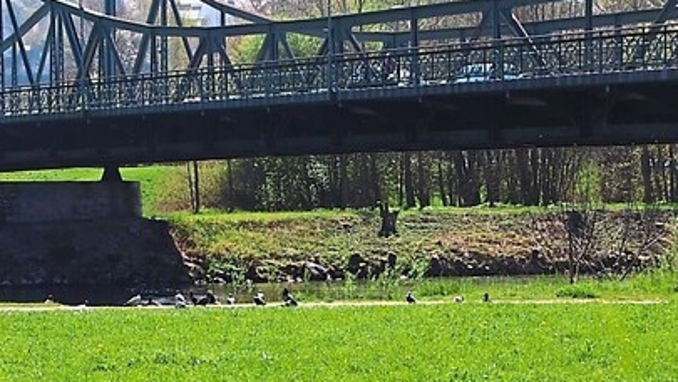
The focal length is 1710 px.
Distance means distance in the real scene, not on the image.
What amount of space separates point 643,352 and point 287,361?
3.36 metres

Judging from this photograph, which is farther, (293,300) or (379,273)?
(379,273)

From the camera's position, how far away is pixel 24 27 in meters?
73.2

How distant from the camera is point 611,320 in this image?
16816 mm

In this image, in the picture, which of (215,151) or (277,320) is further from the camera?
(215,151)

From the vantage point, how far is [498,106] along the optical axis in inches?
1693

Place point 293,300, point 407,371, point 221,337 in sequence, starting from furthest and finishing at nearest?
point 293,300
point 221,337
point 407,371

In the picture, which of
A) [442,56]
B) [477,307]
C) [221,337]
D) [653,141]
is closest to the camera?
[221,337]

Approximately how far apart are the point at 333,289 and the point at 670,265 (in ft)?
34.4

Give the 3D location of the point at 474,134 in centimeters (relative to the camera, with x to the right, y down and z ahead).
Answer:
(340, -140, 4335)

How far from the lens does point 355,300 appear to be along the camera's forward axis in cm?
3350

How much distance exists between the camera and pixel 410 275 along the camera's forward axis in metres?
50.0

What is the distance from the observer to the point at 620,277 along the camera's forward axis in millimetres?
45300

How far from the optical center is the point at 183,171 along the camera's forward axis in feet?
236

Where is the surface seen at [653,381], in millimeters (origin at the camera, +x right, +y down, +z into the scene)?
(2624, 1587, 14381)

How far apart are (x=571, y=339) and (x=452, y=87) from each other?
23322 mm

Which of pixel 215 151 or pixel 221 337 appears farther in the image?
pixel 215 151

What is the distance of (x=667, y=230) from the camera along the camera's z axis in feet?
178

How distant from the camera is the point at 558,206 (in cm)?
5771

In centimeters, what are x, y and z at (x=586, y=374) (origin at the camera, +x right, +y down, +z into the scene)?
(216, 160, 1499)

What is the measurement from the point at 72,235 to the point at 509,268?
1439cm

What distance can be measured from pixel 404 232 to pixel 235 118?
9.53 m

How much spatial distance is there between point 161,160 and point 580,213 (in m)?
14.0
